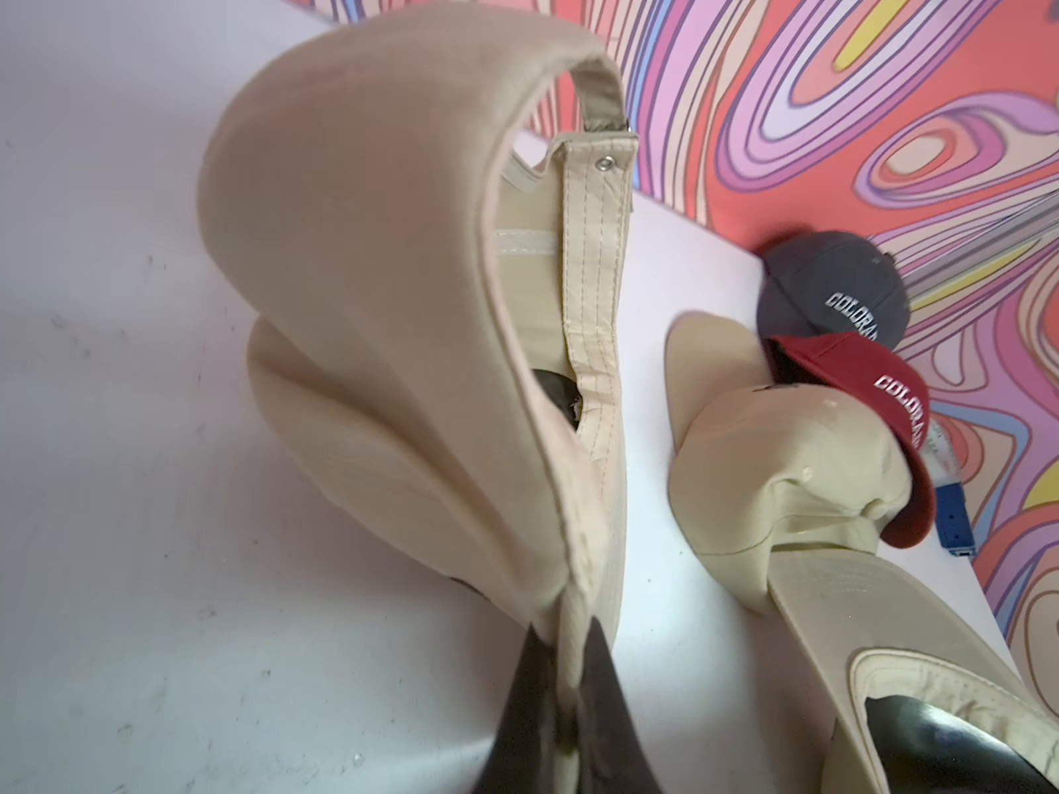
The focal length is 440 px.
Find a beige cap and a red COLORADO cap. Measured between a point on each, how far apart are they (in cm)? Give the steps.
Beige cap: at (787, 470), depth ≈ 26.9 cm
Red COLORADO cap: at (844, 362), depth ≈ 42.0 cm
Gap across the image ≈ 14.9 cm
Depth gap = 42.0 − 26.9 = 15.1 cm
Total distance = √(gap across the image² + depth gap²) = √(14.9² + 15.1²) = 21.2 cm
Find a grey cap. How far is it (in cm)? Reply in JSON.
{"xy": [836, 288], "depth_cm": 51.1}
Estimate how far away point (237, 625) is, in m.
0.160
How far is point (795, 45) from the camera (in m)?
0.408
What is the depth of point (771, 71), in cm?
42.7
